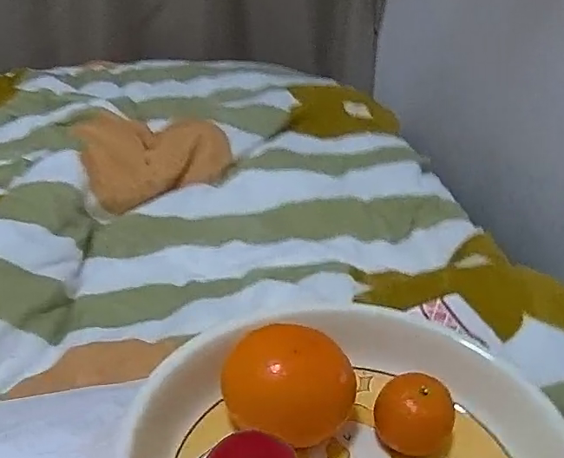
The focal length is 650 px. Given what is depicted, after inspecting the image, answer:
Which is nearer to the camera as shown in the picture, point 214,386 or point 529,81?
point 214,386

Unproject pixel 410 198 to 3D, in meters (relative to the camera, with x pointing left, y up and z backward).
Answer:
(-0.166, 0.043, -0.834)

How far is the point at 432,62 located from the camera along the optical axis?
45.27 inches

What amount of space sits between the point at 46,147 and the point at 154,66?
1.344ft

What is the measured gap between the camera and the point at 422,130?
1.209 m

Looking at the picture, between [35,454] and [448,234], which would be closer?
[35,454]

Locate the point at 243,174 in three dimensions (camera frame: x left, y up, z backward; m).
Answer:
(0.050, 0.072, -0.861)

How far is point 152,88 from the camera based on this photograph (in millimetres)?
1104

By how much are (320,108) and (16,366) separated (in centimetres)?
67.1

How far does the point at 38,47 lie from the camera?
4.167 ft

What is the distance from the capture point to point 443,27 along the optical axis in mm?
1097

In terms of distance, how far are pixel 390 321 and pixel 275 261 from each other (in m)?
0.397

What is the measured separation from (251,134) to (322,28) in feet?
1.921

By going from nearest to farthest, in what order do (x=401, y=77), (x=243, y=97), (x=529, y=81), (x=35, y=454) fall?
(x=35, y=454) < (x=529, y=81) < (x=243, y=97) < (x=401, y=77)

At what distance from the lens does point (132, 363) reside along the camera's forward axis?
0.515 meters

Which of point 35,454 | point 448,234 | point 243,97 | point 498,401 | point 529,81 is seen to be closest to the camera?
point 35,454

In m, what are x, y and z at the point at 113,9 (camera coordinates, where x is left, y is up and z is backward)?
(0.338, 0.467, -1.265)

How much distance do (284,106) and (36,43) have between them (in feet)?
1.963

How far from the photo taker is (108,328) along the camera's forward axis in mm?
599

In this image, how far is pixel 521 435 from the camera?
0.282 metres

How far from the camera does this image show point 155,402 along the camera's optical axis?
10.18 inches

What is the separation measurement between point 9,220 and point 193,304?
22.7cm

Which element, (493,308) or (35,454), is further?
(493,308)
